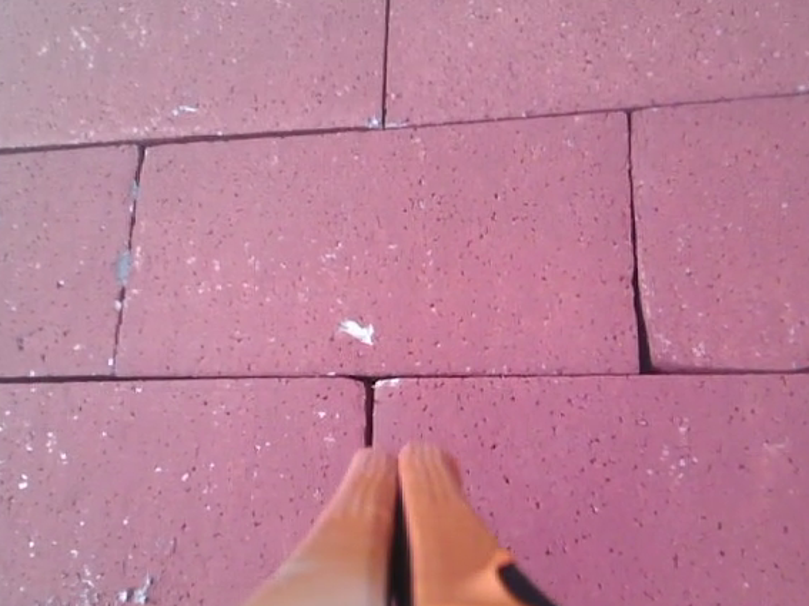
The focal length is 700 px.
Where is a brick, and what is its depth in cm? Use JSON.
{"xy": [751, 186], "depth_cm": 29.4}
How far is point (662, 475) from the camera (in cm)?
27.3
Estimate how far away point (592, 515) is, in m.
0.27
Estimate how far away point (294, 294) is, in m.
0.33
